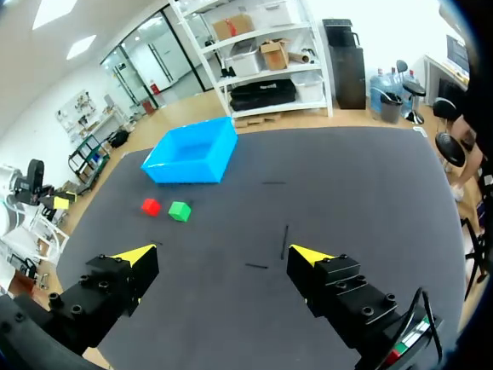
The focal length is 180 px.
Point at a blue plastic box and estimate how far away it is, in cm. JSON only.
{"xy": [193, 153], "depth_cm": 52.8}
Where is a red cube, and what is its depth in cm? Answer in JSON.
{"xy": [151, 206], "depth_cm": 40.7}
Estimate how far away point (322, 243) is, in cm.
23.5
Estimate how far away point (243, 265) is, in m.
0.263
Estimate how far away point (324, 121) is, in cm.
149.9
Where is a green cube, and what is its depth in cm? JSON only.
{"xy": [180, 212], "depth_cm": 35.3}
